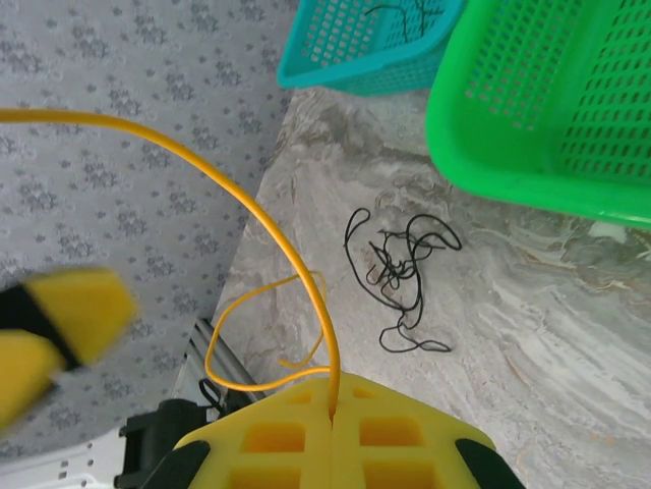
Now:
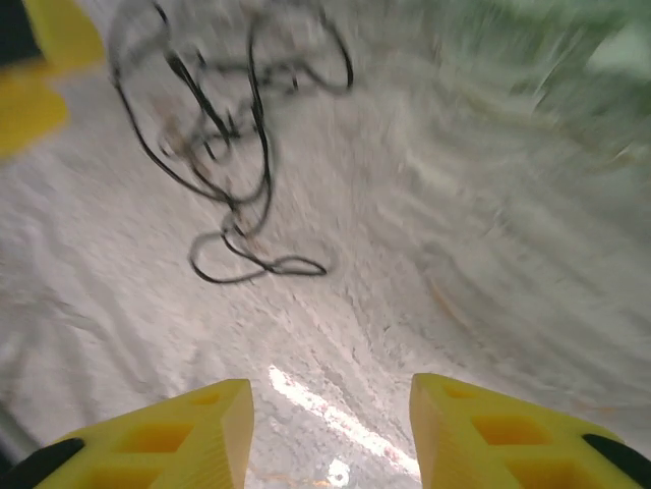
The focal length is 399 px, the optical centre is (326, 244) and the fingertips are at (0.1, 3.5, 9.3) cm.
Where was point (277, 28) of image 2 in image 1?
[425, 215]
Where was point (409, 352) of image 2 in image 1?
[496, 398]
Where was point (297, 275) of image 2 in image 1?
[436, 351]
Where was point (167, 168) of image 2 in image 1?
[368, 290]
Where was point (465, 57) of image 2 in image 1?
[522, 230]
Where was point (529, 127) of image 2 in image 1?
[557, 270]
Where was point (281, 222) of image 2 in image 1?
[428, 321]
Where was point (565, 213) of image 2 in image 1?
[580, 319]
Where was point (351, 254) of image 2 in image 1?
[464, 340]
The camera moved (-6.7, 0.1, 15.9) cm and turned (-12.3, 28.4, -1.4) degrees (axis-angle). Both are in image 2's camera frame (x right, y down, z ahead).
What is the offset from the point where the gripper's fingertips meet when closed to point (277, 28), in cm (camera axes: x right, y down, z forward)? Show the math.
In image 1: (425, 215)
Lens distortion: small
With the camera's turn undone = (425, 215) rotated by (12.3, -28.4, 1.4) degrees = (224, 124)
Parallax in y = 124 − 28 = 96 px
Pixels from centre = 124 − 244 = -120 px
Depth = (focal length × move down − pixels from centre × move ahead) ÷ parallax = (399 × 0.1 − (-120) × 15.9) ÷ 96 = (39.9 − (-1908)) ÷ 96 = 1947.9 ÷ 96 = 20.3 cm
Right of the camera ≈ -2.6 cm
Down from the camera ≈ -11.2 cm
From the fingertips = (right, down, depth) − fingertips = (-2.6, -11.2, 20.3) − (0.1, 3.5, 9.3) = (-2.7, -14.7, 11.0) cm
Between the fingers? no
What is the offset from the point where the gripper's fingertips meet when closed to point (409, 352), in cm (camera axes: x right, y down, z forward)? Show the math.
In image 1: (496, 398)
Lens distortion: small
With the camera's turn undone = (496, 398) rotated by (12.3, -28.4, 1.4) degrees = (283, 298)
Parallax in x = 283 − 409 = -126 px
Pixels from centre = 283 − 326 = -43 px
Depth = (focal length × move right − pixels from centre × move ahead) ÷ parallax = (399 × (-6.7) − (-43) × 15.9) ÷ (-126) = (-2673.3 − (-683.7)) ÷ (-126) = -1989.6 ÷ (-126) = 15.8 cm
Right of the camera = (x − centre x) × depth ÷ focal length = (409 − 326) × 15.8 ÷ 399 = 3.3 cm
Down from the camera = (y − centre y) × depth ÷ focal length = (352 − 244) × 15.8 ÷ 399 = 4.3 cm
From the fingertips = (right, down, depth) − fingertips = (3.3, 4.3, 15.8) − (0.1, 3.5, 9.3) = (3.2, 0.8, 6.5) cm
Between the fingers? no
